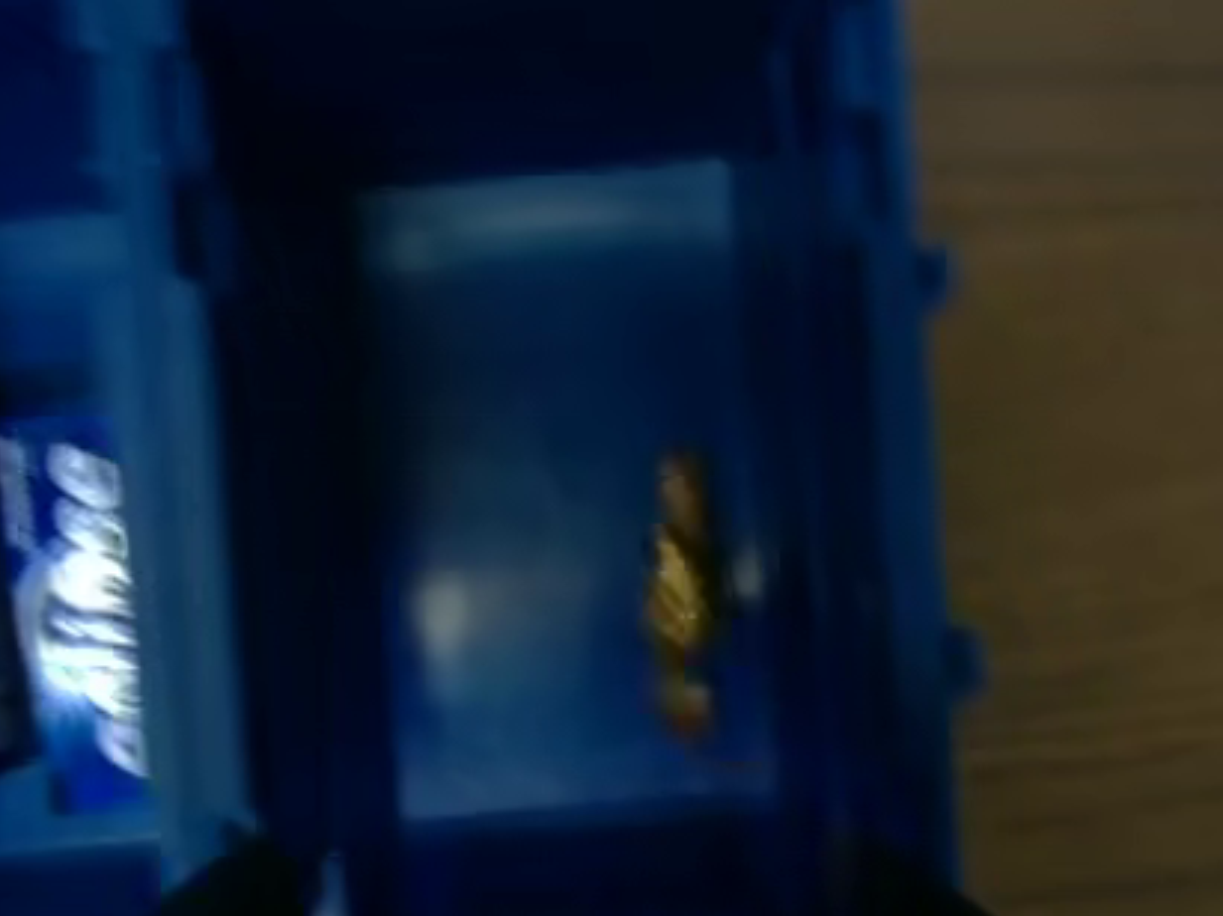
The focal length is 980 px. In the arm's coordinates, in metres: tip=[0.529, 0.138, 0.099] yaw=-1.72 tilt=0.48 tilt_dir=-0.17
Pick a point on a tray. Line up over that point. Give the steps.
Tray: at (846, 447)
Spot straight below the gripper: (583, 684)
Gap right in the image ≈ 0.037 m
Gap up in the image ≈ 0.045 m
Image right, in the arm's axes = (cos(yaw), sin(yaw)) = (cos(-1.72), sin(-1.72)) = (-0.149, -0.989)
Image up, in the arm's axes = (-sin(yaw), cos(yaw)) = (0.989, -0.149)
Move = gap right × image right + gap up × image up = 0.037 × (-0.149, -0.989) + 0.045 × (0.989, -0.149) = (0.039, -0.043) m
New position = tip + move = (0.529, 0.138) + (0.039, -0.043) = (0.568, 0.095) m
Distance to move = √(0.039² + (-0.043)²) = 0.058 m
Lined up before moving (within 0.02 m)? 0.058 ≥ 0.02, so no
